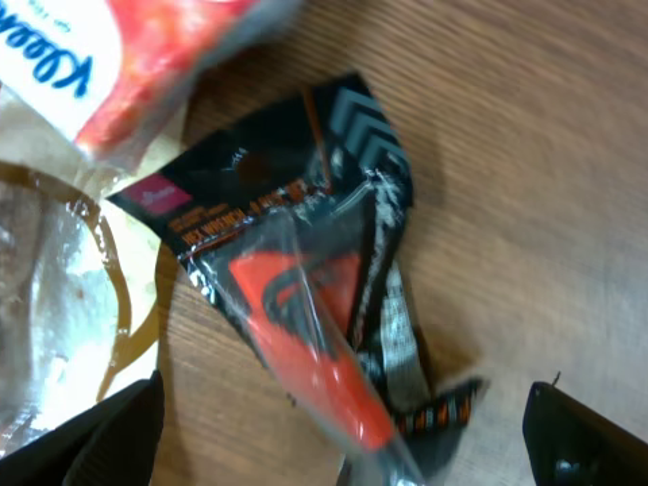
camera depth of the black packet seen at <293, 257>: 111 mm
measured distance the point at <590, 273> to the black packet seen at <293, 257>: 89 mm
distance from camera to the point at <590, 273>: 127 mm
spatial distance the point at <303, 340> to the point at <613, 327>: 96 mm
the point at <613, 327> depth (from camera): 130 mm
